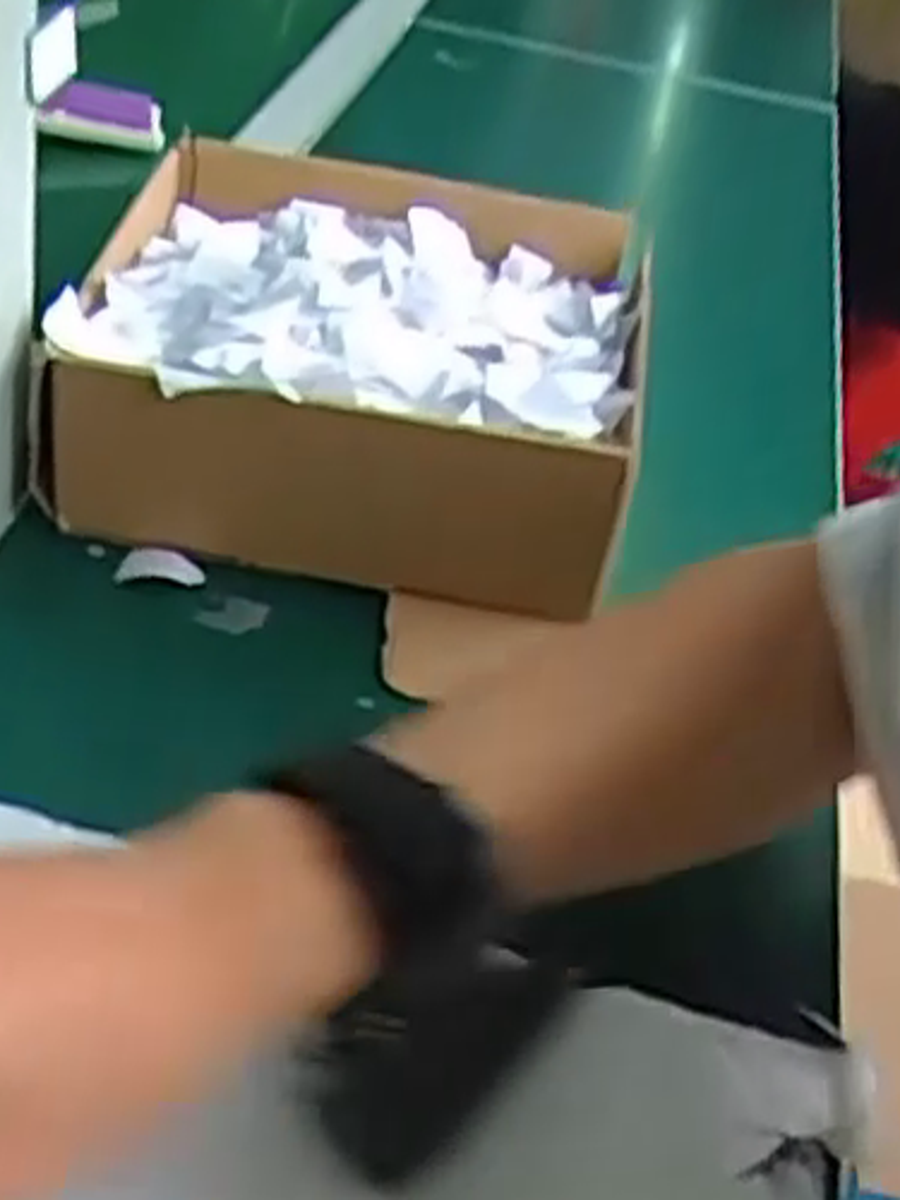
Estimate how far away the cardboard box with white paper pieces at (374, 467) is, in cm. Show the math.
Endpoints: (39, 362), (635, 471)
Real size ≈ 23.7 cm
Size in pixels = sqrt((635 - 39)^2 + (471 - 362)^2) = 606 px
Focal length ≈ 1580 px
Depth = focal length * real size / size in pixels = 1580 * 23.7 / 606 = 61.8 cm
